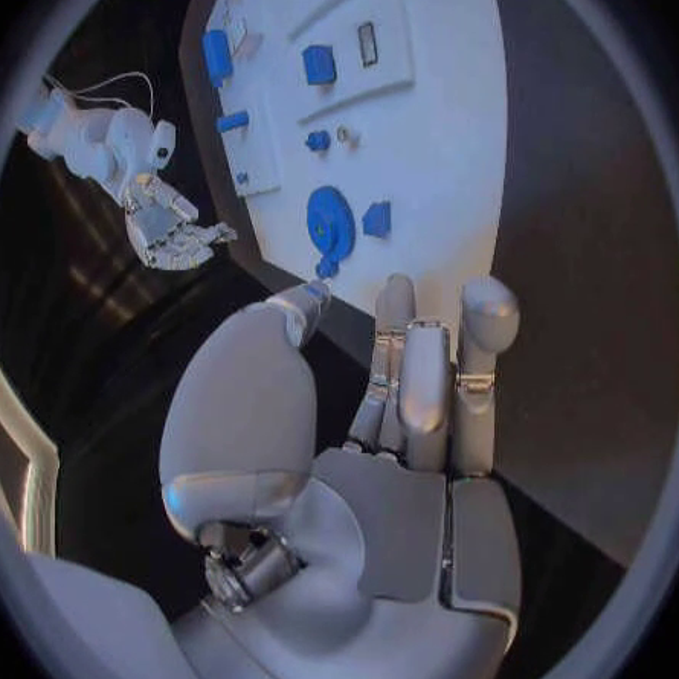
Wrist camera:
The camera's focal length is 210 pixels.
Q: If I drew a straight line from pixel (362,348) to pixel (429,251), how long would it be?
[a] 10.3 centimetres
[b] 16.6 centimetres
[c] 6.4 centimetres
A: [b] 16.6 centimetres
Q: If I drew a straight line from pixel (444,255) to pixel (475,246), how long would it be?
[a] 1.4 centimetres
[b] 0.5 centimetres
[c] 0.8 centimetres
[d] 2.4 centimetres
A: [d] 2.4 centimetres
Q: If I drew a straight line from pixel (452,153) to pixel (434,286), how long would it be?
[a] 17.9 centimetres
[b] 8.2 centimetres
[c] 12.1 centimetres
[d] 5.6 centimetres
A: [b] 8.2 centimetres
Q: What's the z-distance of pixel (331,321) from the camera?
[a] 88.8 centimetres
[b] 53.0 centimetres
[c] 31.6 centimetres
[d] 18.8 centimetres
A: [c] 31.6 centimetres
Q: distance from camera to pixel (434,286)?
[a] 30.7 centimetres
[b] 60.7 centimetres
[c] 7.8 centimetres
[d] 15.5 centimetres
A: [d] 15.5 centimetres
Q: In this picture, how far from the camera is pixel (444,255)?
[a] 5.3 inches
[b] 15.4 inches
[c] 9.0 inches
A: [a] 5.3 inches
